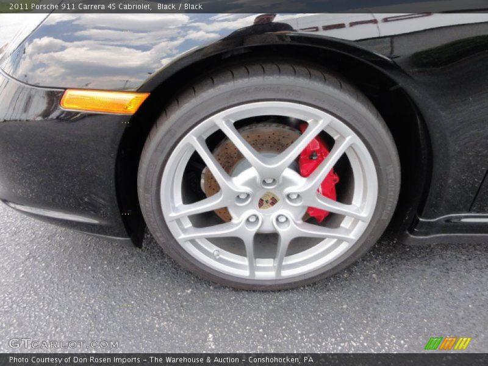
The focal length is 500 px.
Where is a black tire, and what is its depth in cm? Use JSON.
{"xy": [258, 91], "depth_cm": 108.7}
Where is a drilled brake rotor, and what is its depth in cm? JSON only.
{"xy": [233, 157], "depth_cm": 129.8}
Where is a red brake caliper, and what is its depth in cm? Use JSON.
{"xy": [310, 166], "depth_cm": 127.2}
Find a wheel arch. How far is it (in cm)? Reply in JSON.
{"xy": [291, 49], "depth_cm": 111.2}
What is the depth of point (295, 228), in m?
1.260
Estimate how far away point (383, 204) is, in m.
1.218
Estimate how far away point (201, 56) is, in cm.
104.9
